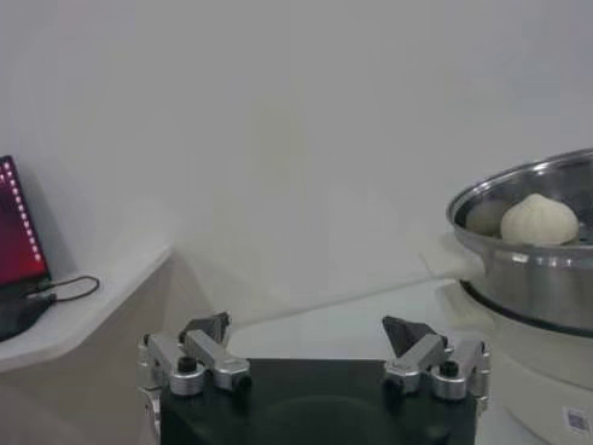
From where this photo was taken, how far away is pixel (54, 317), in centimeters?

The depth is 54.6 cm.

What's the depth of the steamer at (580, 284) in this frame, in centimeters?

Roughly 28.6 cm.

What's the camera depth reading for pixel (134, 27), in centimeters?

It's about 68.0 cm away.

